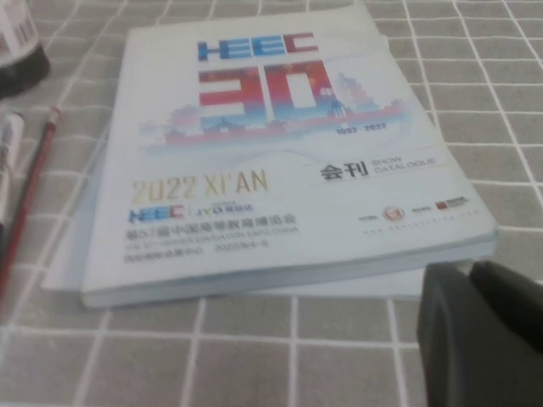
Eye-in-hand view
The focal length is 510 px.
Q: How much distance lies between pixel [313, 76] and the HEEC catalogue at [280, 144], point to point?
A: 8.3 cm
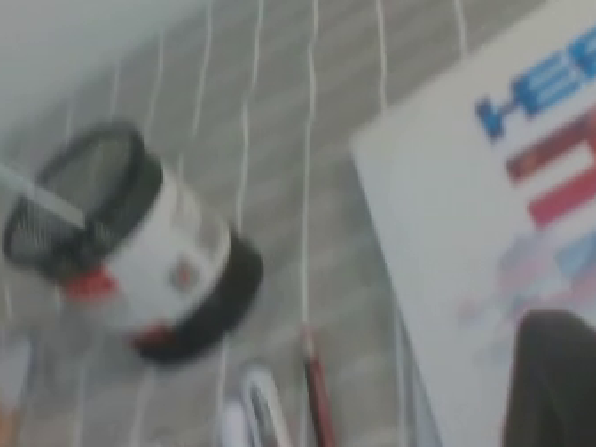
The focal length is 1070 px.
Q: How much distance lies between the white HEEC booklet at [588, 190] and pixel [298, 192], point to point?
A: 17.8 cm
